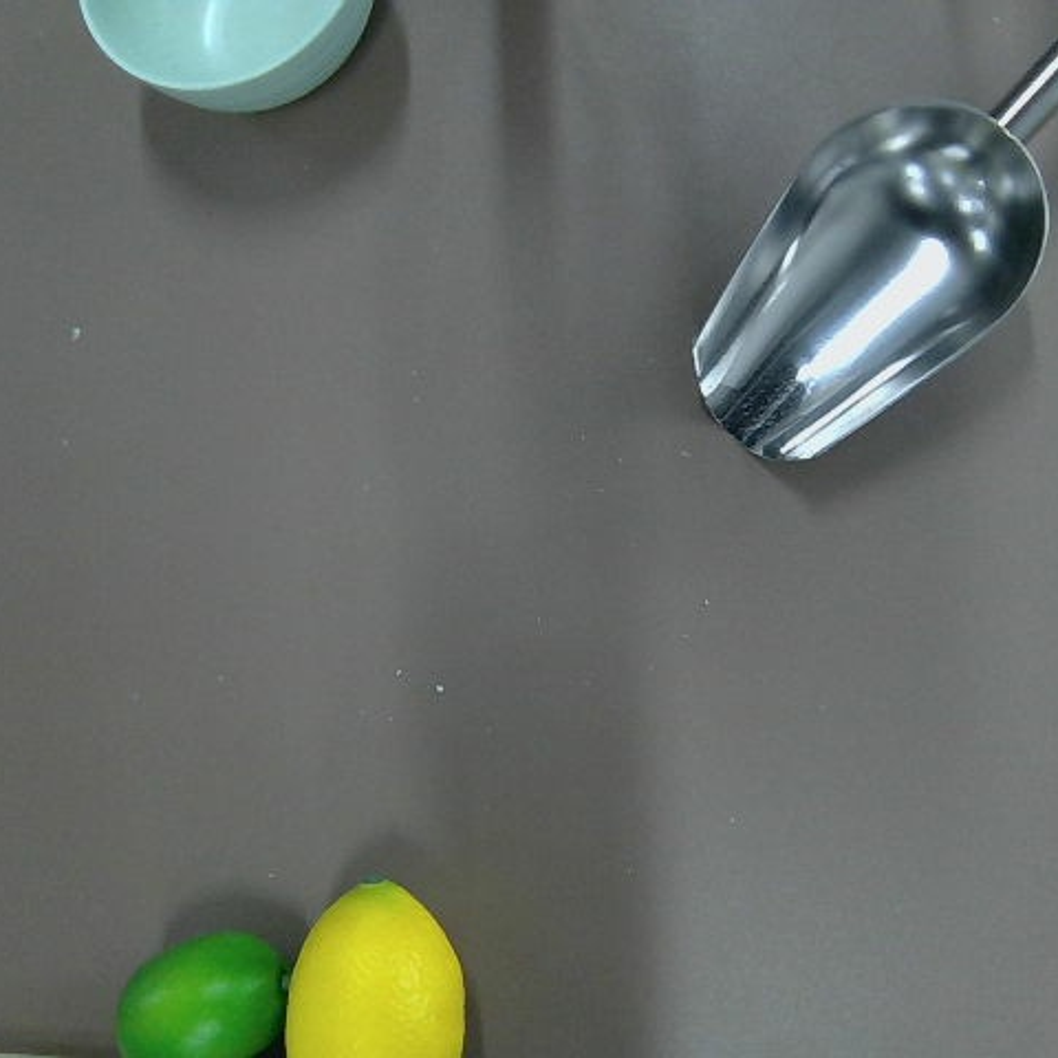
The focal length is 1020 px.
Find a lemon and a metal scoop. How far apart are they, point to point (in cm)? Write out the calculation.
Lemon: at (378, 979), depth ≈ 36.9 cm
Metal scoop: at (902, 243), depth ≈ 40.6 cm
Difference across the image ≈ 34.2 cm
Depth difference = 40.6 − 36.9 = 3.7 cm
Straight-line distance = √(difference across the image² + depth difference²) = √(34.2² + 3.7²) = 34.4 cm
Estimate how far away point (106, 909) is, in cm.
44.7
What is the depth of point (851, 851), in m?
0.402
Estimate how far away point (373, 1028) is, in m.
0.362
